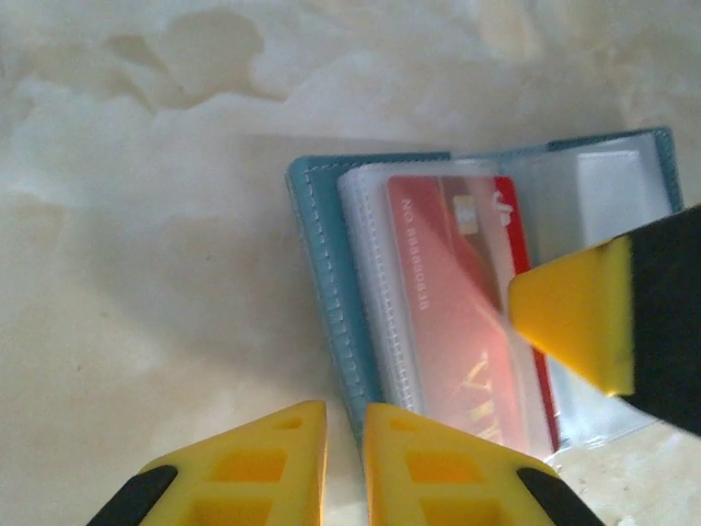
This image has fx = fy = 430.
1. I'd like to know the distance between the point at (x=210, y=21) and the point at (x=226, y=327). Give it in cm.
8.4
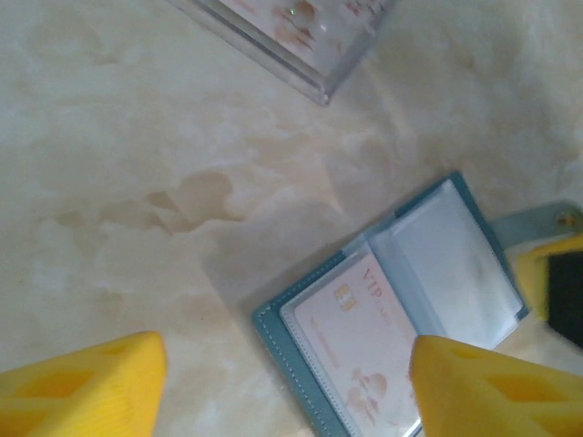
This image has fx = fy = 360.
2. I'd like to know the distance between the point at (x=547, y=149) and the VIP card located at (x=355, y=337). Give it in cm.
22.2
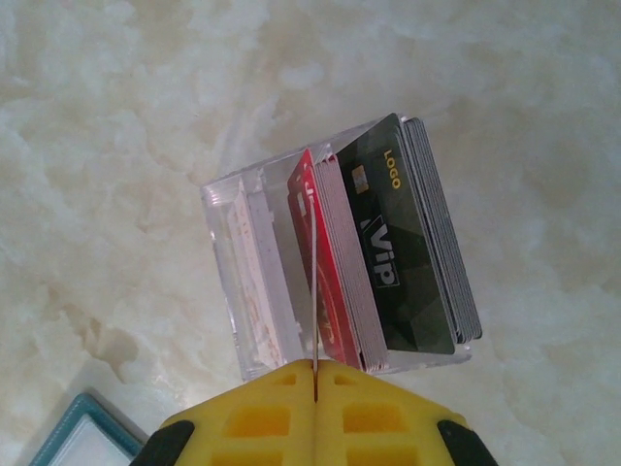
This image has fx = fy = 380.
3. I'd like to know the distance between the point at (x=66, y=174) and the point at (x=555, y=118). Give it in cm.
29.9
